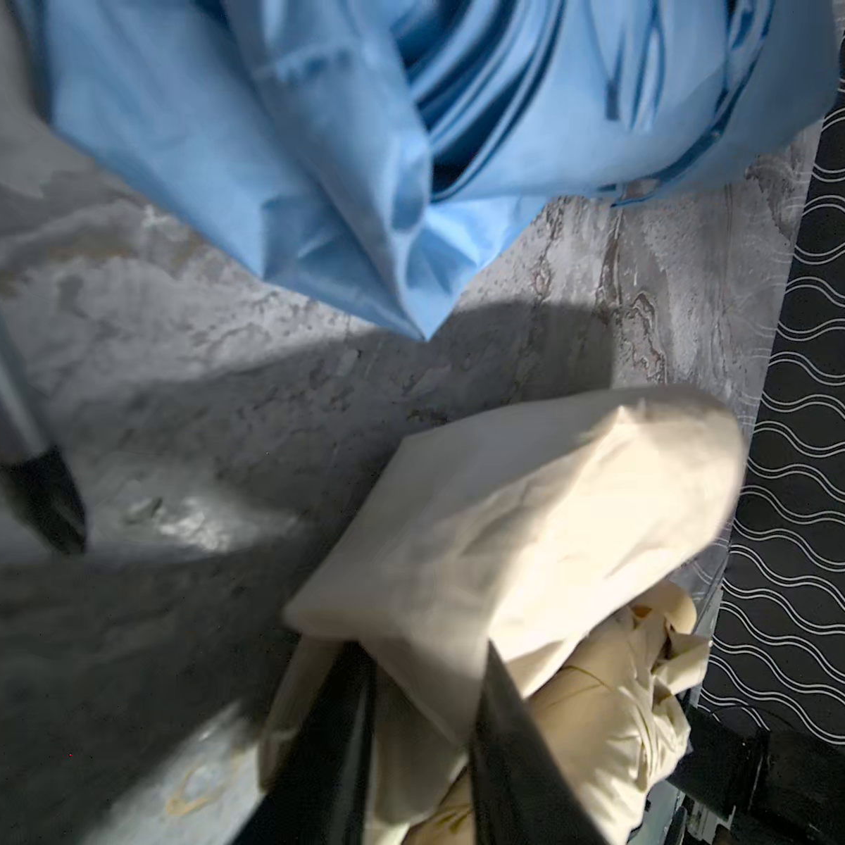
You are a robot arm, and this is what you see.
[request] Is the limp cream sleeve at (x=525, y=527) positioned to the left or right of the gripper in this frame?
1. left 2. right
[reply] 2.
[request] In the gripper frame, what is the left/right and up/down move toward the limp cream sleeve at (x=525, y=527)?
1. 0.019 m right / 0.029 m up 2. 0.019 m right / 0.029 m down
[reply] 1.
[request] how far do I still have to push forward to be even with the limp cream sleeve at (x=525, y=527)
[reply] 0.006 m
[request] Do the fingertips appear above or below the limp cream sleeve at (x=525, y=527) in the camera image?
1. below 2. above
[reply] 1.
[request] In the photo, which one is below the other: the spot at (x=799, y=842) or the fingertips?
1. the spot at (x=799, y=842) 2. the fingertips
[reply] 1.
